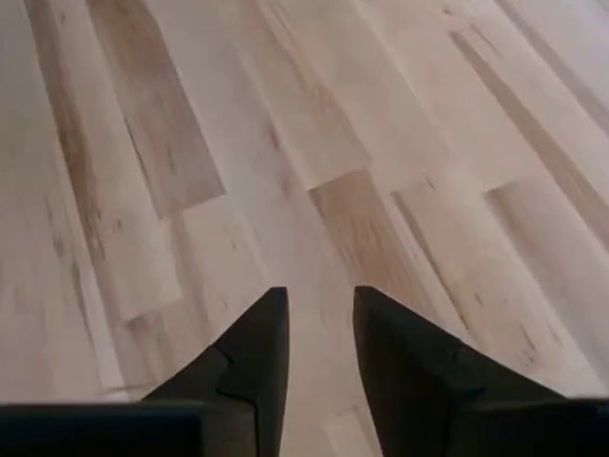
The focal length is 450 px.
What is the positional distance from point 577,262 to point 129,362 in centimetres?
25.1

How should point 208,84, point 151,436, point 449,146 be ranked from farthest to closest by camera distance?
point 208,84, point 449,146, point 151,436

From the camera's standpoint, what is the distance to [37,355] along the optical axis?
9.56 inches

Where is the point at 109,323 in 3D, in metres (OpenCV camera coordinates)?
(-0.109, 0.053, 0.249)

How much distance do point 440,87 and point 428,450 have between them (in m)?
0.272

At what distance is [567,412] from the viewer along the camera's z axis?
4.0 cm

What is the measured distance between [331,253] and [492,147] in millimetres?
120

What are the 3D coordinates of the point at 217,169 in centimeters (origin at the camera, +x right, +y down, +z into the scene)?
(-5.5, -3.7, 28.2)

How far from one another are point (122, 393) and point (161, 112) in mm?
176

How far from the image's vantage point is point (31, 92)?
12.12 inches

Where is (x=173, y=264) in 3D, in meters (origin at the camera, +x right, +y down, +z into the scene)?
(-0.076, 0.021, 0.260)

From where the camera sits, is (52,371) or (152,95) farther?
(152,95)

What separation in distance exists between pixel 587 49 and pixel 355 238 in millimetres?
206

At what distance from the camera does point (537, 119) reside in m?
0.289

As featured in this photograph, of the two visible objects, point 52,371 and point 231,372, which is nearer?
point 231,372

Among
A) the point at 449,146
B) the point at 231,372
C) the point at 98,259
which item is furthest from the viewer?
the point at 449,146

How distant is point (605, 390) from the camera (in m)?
0.231

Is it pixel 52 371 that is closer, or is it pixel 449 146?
pixel 52 371

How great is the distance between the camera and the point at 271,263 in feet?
0.850

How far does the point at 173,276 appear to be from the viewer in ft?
0.845

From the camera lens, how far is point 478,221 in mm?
265

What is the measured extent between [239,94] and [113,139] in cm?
8.8

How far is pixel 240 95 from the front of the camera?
302mm
